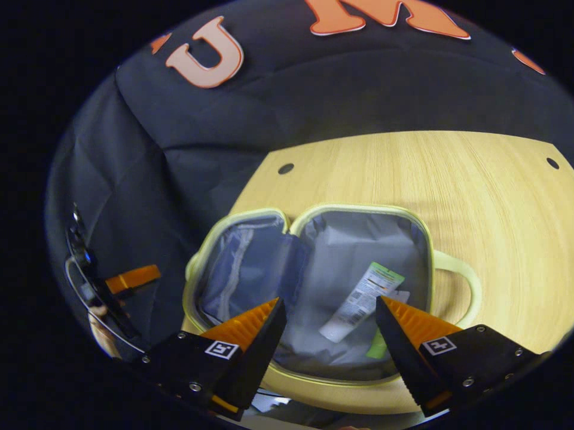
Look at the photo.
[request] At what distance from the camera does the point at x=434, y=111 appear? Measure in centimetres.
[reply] The depth of the point at x=434, y=111 is 32.4 cm.
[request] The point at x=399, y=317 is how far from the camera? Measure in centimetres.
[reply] Looking through the camera, the point at x=399, y=317 is about 9.1 cm away.
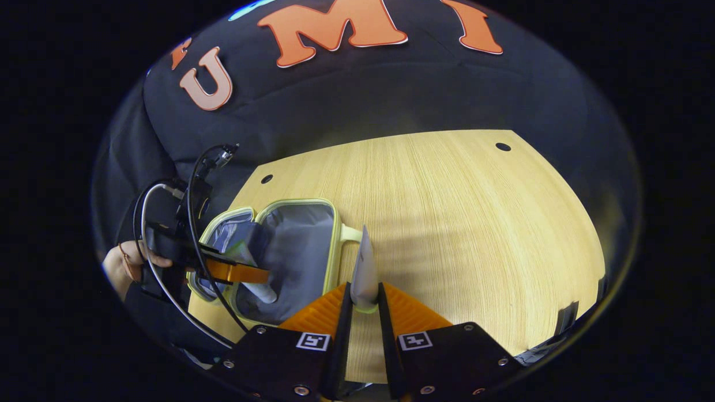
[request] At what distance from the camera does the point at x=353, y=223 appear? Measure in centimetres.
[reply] The depth of the point at x=353, y=223 is 39.8 cm.
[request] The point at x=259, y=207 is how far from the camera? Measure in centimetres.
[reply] Looking through the camera, the point at x=259, y=207 is about 52.1 cm away.
